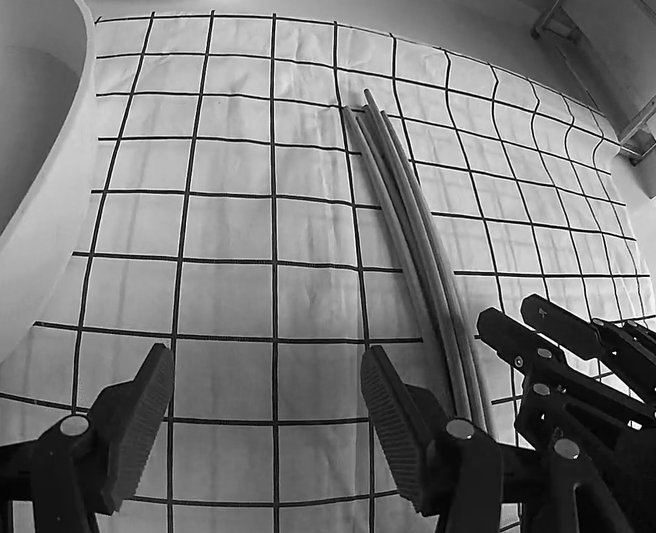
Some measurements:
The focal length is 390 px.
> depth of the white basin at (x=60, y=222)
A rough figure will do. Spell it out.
five inches
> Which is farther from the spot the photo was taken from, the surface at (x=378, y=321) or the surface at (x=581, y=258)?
the surface at (x=581, y=258)
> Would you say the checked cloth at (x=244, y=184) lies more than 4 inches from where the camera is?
yep
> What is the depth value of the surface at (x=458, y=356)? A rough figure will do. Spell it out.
eight inches
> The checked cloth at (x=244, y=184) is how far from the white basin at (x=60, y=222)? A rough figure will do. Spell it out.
four inches
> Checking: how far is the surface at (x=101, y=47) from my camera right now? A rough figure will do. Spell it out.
nine inches
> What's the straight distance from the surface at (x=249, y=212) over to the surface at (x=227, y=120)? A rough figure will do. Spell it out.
three inches
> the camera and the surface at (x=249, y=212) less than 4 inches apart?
nope
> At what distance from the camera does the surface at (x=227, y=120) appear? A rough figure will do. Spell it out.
nine inches
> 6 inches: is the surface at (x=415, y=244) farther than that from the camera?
yep
